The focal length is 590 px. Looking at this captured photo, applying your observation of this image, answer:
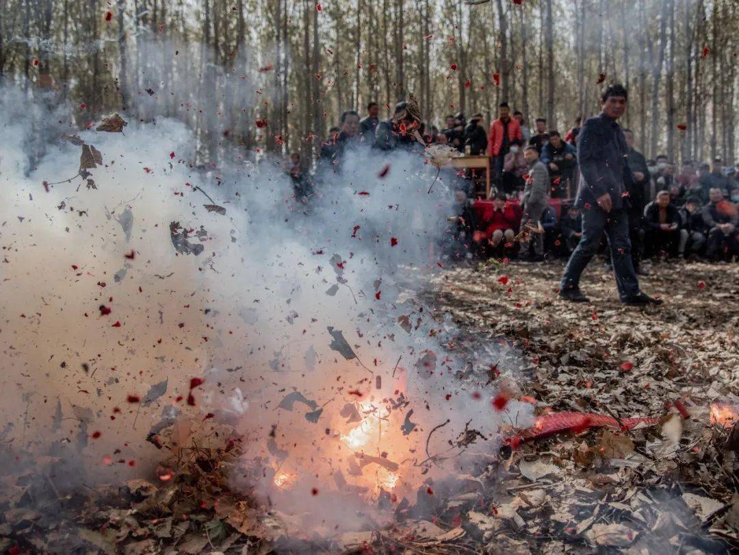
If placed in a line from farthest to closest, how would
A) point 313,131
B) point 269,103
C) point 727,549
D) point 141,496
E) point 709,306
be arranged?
point 269,103 > point 313,131 > point 709,306 > point 141,496 > point 727,549

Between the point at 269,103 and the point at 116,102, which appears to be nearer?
the point at 116,102

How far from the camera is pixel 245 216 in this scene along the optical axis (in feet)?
12.9

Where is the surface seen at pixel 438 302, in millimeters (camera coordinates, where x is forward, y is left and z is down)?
(6312, -742, 267)

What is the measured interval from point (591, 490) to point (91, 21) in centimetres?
2155

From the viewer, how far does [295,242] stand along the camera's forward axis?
4.19m

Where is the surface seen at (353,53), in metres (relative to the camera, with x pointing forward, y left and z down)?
(26.16, 0.71, -9.89)

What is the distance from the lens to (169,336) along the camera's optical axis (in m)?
3.19

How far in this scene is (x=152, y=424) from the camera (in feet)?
9.52

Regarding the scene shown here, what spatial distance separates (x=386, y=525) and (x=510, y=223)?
25.9 feet

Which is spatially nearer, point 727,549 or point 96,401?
point 727,549

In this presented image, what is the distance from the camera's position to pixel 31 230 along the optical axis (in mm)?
3176

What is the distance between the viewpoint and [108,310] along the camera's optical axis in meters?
3.15

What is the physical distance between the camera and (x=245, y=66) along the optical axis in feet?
72.1

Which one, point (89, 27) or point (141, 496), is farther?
point (89, 27)

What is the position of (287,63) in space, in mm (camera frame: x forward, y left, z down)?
(21203, 2933, -7671)

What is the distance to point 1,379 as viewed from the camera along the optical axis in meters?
2.83

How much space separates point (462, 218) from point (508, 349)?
537cm

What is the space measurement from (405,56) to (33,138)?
2491 centimetres

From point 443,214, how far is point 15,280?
7.23 metres

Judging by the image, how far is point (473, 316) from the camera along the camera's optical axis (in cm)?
579

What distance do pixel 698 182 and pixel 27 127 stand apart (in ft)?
40.7

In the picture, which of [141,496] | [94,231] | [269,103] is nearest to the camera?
[141,496]
